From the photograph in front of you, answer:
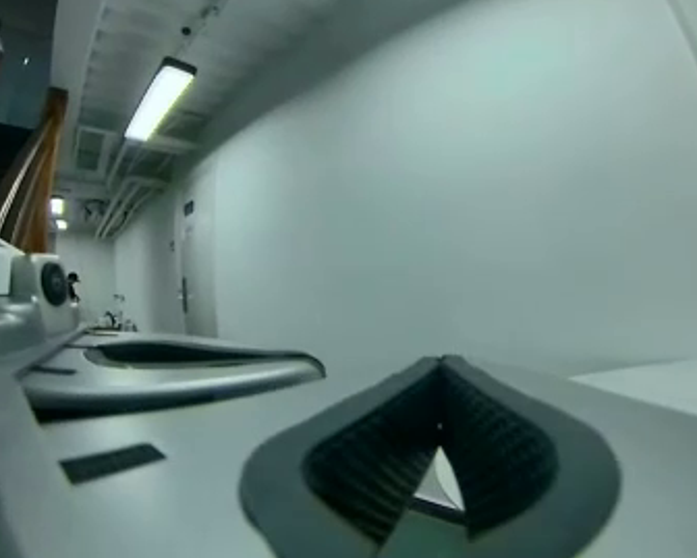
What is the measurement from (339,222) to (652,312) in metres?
1.265

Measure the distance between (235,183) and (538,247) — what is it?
2073mm

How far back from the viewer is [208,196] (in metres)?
2.634

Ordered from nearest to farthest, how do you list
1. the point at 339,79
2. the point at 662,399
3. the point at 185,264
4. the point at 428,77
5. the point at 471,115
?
the point at 662,399 < the point at 471,115 < the point at 428,77 < the point at 339,79 < the point at 185,264

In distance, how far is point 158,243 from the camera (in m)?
3.929

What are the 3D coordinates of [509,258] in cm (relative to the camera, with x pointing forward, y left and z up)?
(90.7, -50.3, 4.9)

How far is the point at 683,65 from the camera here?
40.2 centimetres

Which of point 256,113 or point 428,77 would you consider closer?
point 428,77

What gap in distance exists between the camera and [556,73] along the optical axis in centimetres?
68.7

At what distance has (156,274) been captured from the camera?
4.048 m

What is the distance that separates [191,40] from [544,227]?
2.232 m

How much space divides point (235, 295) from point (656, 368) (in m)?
2.333

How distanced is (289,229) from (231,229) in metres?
0.757

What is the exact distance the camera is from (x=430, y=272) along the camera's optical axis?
1.130 meters

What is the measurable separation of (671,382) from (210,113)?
3.481 metres

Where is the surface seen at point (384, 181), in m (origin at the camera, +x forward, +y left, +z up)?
(1.244, -0.139, 0.396)

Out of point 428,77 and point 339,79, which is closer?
point 428,77

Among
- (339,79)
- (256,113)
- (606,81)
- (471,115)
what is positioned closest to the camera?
(606,81)

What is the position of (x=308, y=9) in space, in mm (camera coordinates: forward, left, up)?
(1393, 331, 1465)

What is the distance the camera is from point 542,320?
0.855 metres

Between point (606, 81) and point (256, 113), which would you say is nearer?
point (606, 81)

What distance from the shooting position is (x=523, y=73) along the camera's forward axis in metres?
0.766

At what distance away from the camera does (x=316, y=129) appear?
1.551 meters
